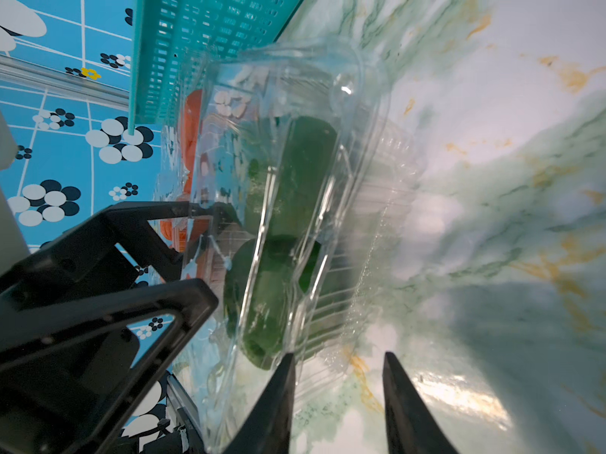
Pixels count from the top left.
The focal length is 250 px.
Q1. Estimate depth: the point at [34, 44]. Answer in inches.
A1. 24.1 inches

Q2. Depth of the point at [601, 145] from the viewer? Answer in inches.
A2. 2.6 inches

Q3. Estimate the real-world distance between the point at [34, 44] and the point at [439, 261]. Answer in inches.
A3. 35.3 inches

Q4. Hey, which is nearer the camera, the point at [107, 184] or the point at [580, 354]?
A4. the point at [580, 354]

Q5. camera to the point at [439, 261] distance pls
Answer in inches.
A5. 4.2 inches

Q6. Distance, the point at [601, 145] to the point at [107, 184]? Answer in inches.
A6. 35.2 inches

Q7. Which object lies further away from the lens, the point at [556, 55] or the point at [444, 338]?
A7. the point at [444, 338]

